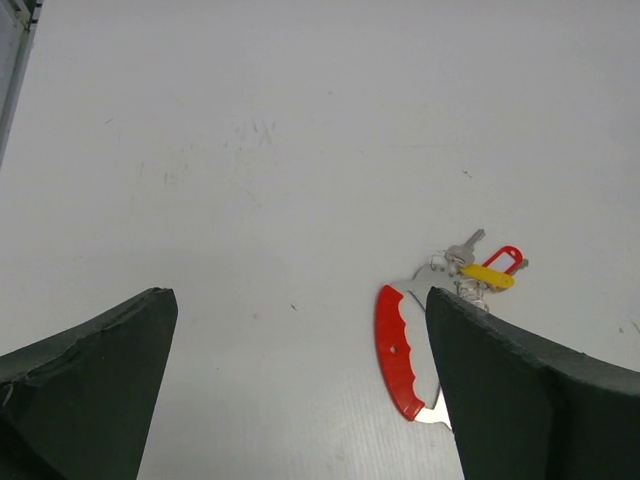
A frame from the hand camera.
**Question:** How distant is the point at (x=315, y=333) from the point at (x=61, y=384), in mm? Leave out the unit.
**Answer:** 318

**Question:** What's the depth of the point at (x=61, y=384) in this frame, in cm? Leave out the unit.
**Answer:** 8

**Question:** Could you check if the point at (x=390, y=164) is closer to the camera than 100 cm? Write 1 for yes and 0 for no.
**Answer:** 1

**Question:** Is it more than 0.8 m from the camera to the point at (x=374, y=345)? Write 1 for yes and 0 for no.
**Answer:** 0

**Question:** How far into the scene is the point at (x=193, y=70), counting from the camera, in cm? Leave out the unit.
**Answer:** 52

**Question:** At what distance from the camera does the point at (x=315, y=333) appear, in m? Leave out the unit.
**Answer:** 0.39

